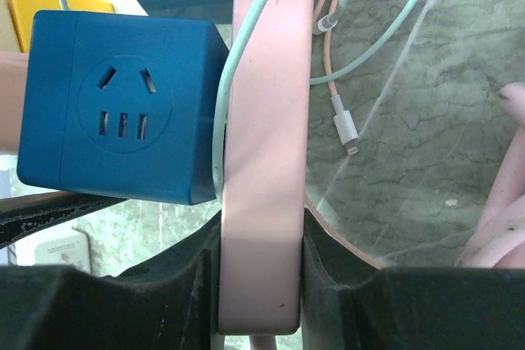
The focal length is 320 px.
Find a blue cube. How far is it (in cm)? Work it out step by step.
Location: (125, 69)
Edge pixels: (25, 97), (213, 114)
Size in pixels = sqrt((213 - 25)^2 + (114 - 97)^2) = 189 px
Real size ≈ 6.0 cm
Distance = focal length * real size / size in pixels = 320 * 6.0 / 189 = 10.2 cm
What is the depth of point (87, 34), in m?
0.098
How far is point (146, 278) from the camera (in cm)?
6.7
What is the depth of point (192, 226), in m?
0.240
